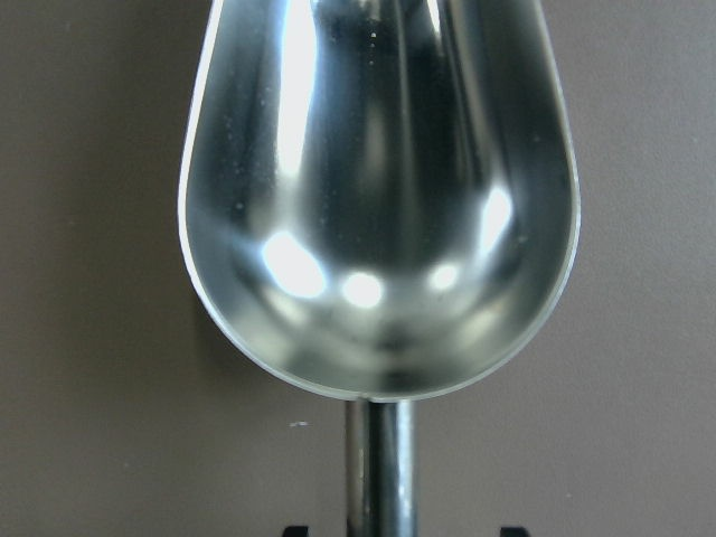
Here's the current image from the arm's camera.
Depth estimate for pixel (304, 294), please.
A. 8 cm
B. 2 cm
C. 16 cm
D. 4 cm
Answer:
C.
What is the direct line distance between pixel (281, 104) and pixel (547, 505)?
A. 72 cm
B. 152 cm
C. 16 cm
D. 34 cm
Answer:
C.
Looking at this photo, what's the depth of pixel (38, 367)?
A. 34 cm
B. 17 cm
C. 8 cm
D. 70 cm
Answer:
B.
